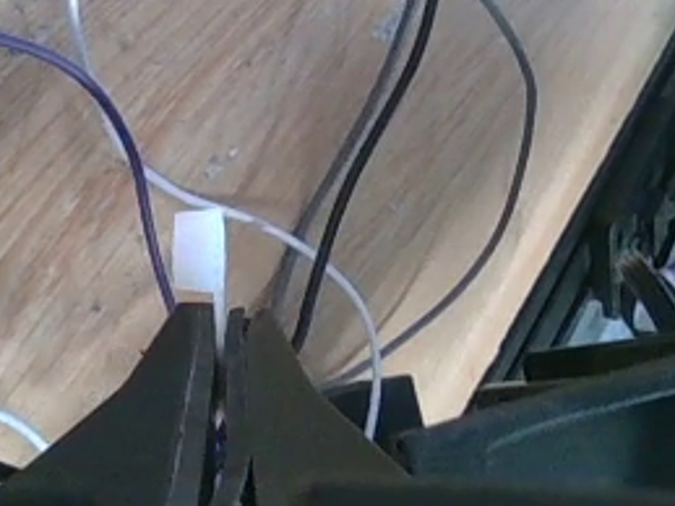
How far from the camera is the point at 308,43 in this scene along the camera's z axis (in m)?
0.23

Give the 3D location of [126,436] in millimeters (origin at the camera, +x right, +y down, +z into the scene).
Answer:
(-19, 17, 92)

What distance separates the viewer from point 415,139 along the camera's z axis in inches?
11.46

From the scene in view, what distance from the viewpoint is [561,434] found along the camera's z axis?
0.485ft

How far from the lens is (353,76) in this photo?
0.25m

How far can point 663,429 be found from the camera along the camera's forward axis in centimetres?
15.7

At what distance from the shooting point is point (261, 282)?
0.24 metres

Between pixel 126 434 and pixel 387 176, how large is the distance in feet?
0.64

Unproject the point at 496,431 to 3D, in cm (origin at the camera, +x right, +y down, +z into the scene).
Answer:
(2.1, 2.4, 14.2)

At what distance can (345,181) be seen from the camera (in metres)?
0.26

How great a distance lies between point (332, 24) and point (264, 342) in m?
0.13

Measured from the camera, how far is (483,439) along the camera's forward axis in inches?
5.57

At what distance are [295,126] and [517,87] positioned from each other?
133 mm

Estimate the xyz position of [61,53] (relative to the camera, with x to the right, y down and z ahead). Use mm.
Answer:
(-47, -34, 168)

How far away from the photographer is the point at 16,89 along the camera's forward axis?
16.1cm

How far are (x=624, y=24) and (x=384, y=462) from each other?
372 mm
